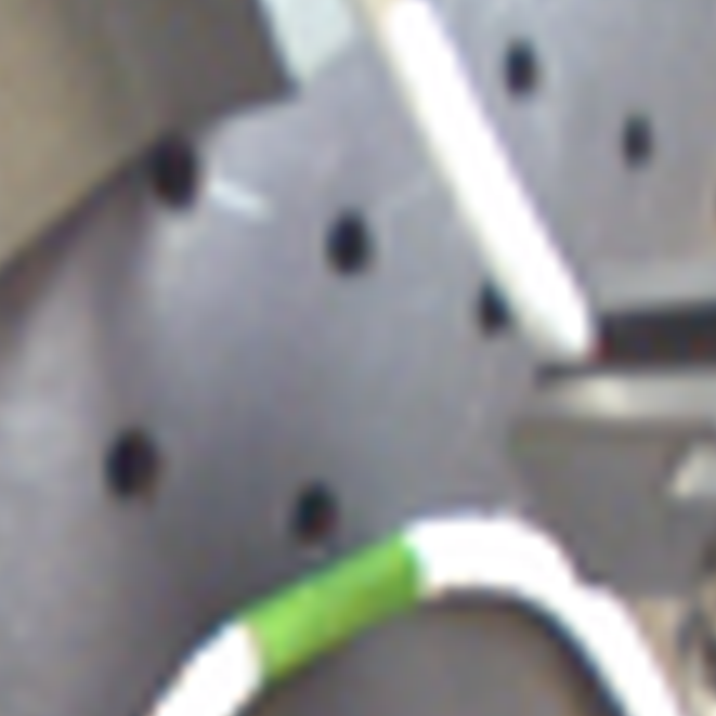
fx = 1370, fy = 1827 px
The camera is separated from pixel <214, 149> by 6 in.
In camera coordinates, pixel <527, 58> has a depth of 7 in.
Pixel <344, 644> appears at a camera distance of 6 in.
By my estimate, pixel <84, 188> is 5 in from the camera.
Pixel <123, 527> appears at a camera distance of 6 in.
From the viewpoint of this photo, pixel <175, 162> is 6 in away.
